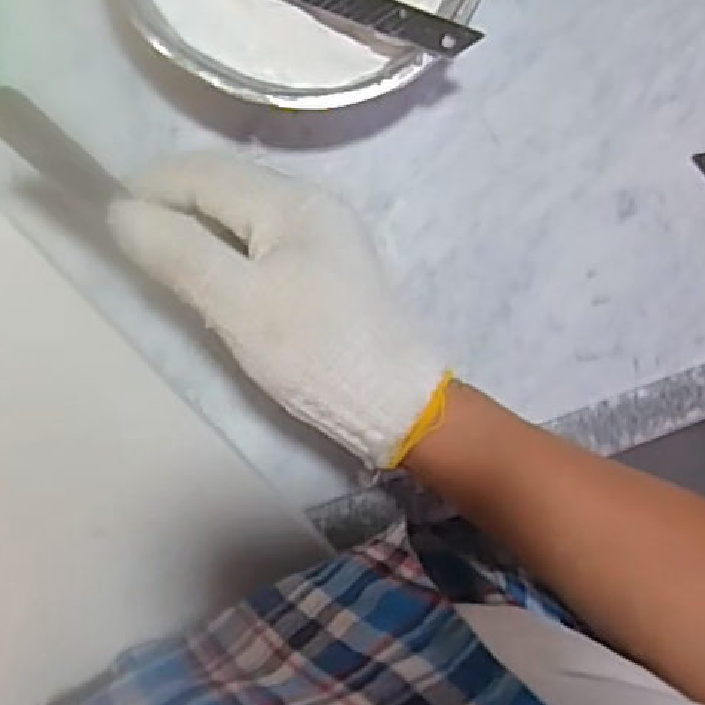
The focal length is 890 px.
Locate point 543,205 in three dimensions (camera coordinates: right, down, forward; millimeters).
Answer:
(95, -73, 426)

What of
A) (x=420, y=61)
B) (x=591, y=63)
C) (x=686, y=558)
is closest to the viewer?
(x=686, y=558)

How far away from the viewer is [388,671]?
231 millimetres

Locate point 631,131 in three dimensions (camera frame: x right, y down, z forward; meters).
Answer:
(0.140, -0.111, 0.427)

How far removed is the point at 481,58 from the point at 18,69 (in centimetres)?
21.2

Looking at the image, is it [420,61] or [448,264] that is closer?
[420,61]

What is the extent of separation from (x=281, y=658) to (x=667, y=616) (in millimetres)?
147

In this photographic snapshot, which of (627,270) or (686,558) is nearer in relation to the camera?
(686,558)

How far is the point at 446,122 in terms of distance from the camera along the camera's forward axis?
0.42 meters

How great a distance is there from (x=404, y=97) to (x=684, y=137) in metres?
0.14

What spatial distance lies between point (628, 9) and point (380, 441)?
0.26 metres

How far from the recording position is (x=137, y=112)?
41.2 centimetres

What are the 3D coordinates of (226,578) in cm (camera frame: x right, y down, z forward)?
(-5.5, 10.2, 42.6)

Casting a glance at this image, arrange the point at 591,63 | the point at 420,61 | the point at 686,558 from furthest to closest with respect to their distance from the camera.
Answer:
the point at 591,63
the point at 420,61
the point at 686,558

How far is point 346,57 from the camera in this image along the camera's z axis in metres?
0.39

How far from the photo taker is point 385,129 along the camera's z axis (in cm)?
42.4

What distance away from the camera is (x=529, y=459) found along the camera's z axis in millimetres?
330

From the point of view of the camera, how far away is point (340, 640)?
0.852ft

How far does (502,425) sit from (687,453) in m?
0.98

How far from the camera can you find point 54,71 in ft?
1.33

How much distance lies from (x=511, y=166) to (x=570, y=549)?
18.8 centimetres

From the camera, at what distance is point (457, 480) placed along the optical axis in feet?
1.09
